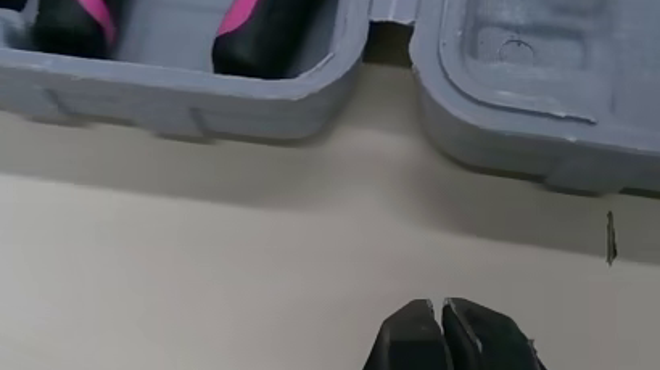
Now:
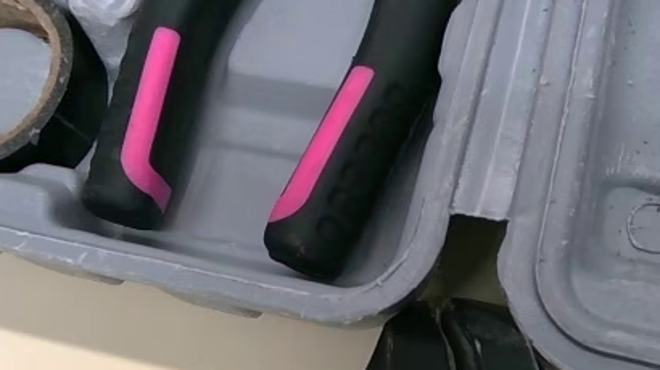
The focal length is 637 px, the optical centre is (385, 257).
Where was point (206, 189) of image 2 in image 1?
[143, 36]
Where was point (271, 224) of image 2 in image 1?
[219, 38]
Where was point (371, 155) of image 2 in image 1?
out of view
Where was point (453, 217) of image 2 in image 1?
[371, 23]
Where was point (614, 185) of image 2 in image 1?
[485, 24]
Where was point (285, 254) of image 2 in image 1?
[230, 63]
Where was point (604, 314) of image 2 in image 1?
[490, 81]
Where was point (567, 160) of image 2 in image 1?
out of view
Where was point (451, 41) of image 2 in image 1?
out of view
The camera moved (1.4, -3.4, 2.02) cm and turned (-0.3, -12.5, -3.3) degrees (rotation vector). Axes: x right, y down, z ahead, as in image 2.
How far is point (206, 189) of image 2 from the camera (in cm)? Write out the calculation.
Match in image 1: (143, 36)
Lens distortion: small
Without the rotation = (143, 36) rotated by (0.3, 12.5, 3.3) degrees = (304, 35)
Shift in y = 35 − 189 = -154 px
Pixels from centre = 35 − 257 = -222 px
Depth = (focal length × move down − pixels from centre × move ahead) / shift = (637 × (-3.4) − (-222) × 2.02) / (-154) = (-2165.8 − (-448.44)) / (-154) = -1717.36 / (-154) = 11.2 cm
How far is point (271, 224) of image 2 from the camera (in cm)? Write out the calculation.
Match in image 1: (219, 38)
Lens distortion: small
Without the rotation = (219, 38) rotated by (0.3, 12.5, 3.3) degrees = (374, 36)
Shift in y = 36 − 224 = -188 px
Pixels from centre = 36 − 257 = -221 px
Depth = (focal length × move down − pixels from centre × move ahead) / shift = (637 × (-3.4) − (-221) × 2.02) / (-188) = (-2165.8 − (-446.42)) / (-188) = -1719.38 / (-188) = 9.1 cm
